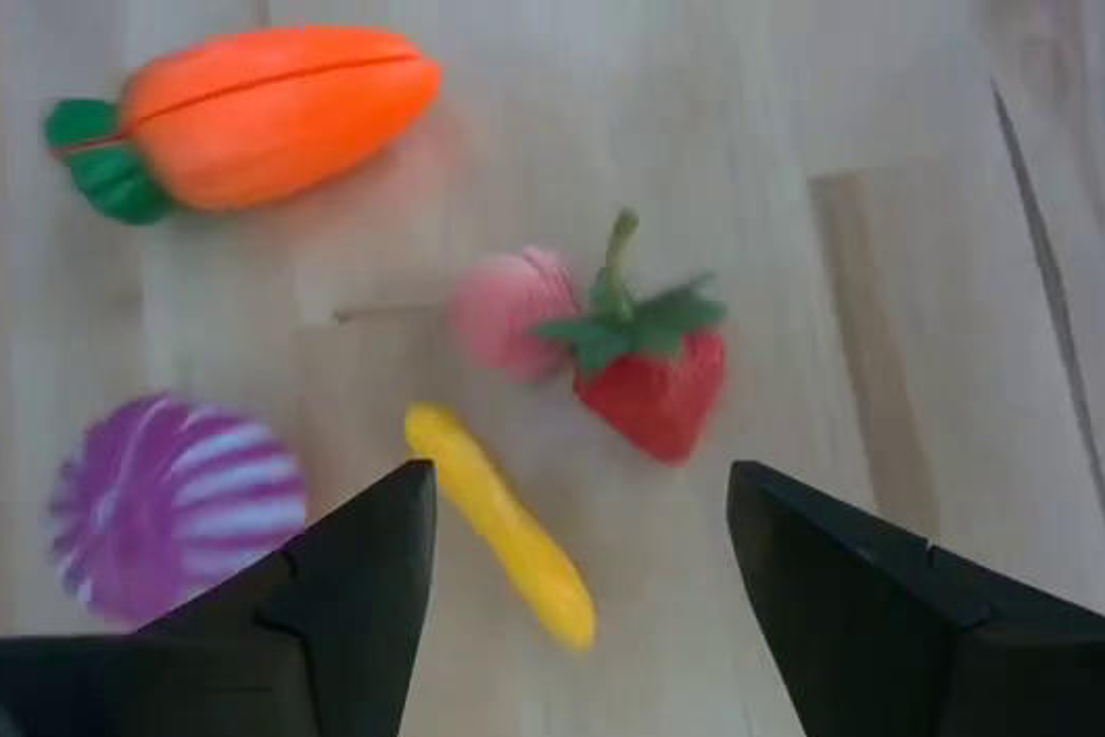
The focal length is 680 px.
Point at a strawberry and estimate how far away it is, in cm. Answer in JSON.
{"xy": [654, 376], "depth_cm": 13.5}
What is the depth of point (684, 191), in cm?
16.8
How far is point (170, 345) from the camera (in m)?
0.19
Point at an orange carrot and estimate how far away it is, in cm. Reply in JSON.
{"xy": [257, 115], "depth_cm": 15.4}
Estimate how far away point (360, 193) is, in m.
0.18
